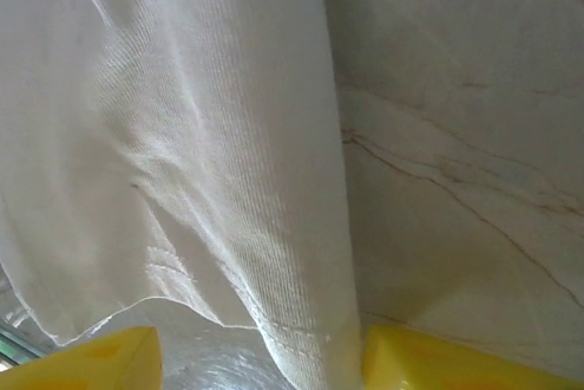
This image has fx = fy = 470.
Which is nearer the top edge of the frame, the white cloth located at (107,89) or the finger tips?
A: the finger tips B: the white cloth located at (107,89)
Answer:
B
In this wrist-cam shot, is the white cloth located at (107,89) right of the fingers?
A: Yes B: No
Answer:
B
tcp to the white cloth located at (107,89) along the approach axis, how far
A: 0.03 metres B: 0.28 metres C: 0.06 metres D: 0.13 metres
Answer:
A
